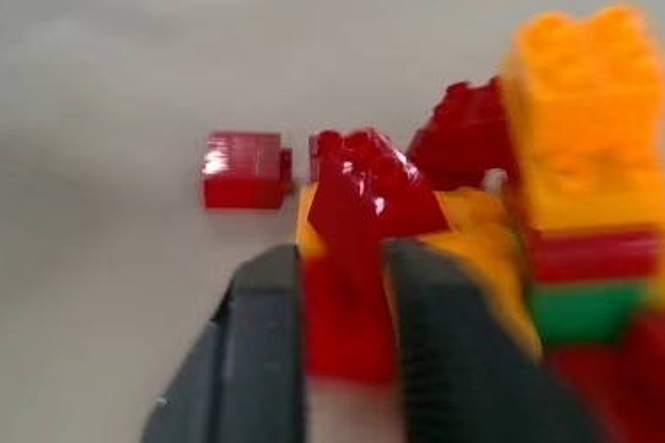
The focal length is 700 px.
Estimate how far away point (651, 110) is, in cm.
15.7
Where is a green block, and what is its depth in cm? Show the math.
Location: (568, 312)
Endpoints: (533, 315), (636, 310)
Span in pixels = sqrt((636 - 533)^2 + (315 - 310)^2) = 103 px
Physical span ≈ 2.4 cm
Depth = focal length * physical span / span in pixels = 700 * 2.4 / 103 = 16.3 cm
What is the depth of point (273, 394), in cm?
6.5
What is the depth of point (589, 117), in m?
0.160
